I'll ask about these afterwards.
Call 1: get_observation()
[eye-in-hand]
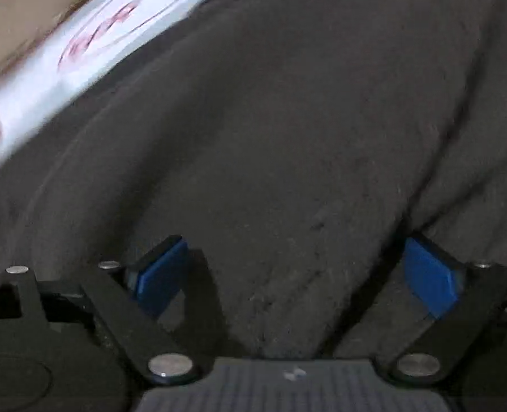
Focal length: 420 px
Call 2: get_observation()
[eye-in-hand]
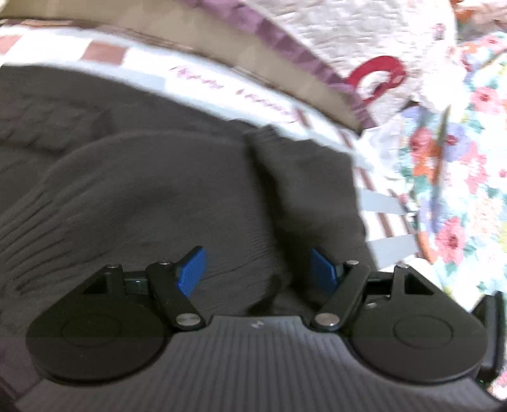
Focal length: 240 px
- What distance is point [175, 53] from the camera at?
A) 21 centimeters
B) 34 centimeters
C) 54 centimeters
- B
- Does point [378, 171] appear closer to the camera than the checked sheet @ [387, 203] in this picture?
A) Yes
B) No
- B
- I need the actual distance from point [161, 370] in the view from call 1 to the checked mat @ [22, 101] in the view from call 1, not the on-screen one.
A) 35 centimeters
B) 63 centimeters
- A
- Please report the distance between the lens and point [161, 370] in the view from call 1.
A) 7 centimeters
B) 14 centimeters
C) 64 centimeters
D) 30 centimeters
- A
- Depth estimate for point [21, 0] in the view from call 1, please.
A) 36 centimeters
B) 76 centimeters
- A
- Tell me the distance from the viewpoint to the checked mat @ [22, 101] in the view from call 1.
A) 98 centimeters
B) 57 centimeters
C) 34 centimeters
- C
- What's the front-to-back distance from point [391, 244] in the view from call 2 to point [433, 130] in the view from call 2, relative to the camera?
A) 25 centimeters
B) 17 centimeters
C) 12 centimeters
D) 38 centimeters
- B
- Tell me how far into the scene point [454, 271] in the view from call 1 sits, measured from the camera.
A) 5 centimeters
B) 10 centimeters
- B
